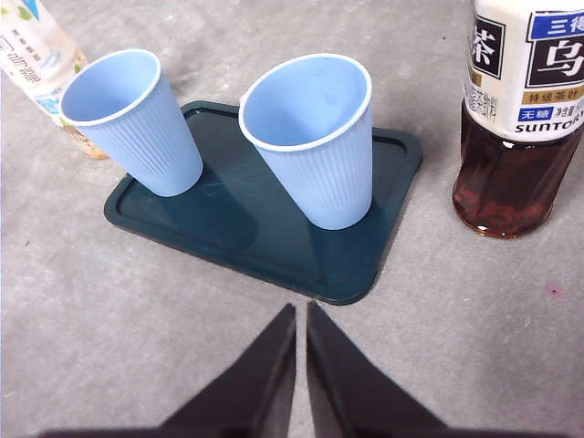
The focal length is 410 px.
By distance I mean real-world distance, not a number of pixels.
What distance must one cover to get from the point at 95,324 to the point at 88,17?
1.722 feet

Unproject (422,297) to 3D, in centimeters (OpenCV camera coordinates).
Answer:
(8.3, 5.4, 27.9)

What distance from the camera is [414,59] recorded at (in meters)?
0.40

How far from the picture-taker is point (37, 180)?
1.479 ft

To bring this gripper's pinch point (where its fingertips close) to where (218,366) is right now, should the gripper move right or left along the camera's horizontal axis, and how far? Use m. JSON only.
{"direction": "left", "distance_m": 0.057}

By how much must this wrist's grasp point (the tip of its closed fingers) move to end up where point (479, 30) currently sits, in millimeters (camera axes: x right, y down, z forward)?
(77, -111, 56)

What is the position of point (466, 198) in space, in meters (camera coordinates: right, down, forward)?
(0.112, -0.013, 0.277)

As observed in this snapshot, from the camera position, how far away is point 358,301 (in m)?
0.29

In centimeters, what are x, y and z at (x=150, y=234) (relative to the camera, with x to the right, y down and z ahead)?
(-13.0, 1.4, 35.9)

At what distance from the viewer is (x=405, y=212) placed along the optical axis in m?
0.32

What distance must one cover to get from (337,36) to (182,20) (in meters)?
0.23

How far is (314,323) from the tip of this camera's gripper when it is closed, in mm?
19

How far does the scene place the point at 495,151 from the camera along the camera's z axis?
0.22 m

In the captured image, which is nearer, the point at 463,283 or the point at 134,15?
the point at 463,283

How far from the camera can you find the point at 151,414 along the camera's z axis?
281mm

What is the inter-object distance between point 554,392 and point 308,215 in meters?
0.19

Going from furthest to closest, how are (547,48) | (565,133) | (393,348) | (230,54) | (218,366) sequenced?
(230,54) → (218,366) → (393,348) → (565,133) → (547,48)

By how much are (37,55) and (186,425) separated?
14.97 inches

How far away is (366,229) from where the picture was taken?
1.021 ft

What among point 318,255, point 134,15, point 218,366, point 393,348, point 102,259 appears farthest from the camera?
point 134,15

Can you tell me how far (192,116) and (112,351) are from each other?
0.810 feet

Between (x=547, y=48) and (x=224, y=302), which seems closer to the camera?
(x=547, y=48)

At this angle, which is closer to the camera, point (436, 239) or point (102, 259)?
point (436, 239)

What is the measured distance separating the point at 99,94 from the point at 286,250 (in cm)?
20.1

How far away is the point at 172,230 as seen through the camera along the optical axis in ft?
1.18

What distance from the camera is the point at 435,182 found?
0.32m

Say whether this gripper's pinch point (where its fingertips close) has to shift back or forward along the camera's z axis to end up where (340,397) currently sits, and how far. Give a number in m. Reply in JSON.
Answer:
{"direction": "back", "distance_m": 0.049}
